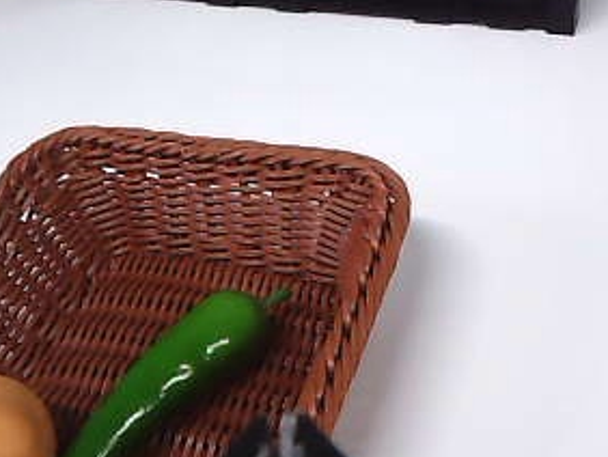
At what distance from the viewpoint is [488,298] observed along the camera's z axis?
0.448 m

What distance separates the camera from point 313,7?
62.9cm

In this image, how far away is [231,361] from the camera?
397 millimetres

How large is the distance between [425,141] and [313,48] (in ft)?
0.381

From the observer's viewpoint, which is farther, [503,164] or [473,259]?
[503,164]

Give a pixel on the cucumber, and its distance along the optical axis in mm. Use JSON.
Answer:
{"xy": [141, 425], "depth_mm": 381}

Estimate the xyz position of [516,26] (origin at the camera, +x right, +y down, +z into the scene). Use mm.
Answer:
(126, -120, 584)

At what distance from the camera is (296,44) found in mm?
611

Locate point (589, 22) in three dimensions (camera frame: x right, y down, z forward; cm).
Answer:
(16.7, -12.1, 57.8)

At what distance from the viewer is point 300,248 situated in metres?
0.449

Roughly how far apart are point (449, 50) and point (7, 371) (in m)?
0.315

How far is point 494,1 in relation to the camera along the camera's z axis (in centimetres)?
57.9

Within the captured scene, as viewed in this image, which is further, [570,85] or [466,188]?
[570,85]

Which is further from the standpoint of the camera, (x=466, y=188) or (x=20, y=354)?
(x=466, y=188)

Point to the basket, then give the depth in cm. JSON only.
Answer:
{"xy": [117, 225], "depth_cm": 48.0}

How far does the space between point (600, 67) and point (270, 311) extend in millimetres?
255

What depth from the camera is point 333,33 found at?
0.612 m

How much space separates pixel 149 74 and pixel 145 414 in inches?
11.39

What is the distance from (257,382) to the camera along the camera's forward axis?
1.358 feet
